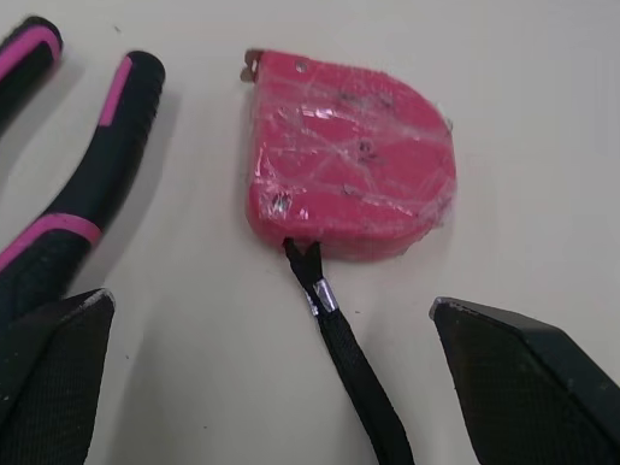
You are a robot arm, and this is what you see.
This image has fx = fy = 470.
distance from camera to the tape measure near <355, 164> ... 12.7 cm
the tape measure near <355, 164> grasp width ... 5.7 cm
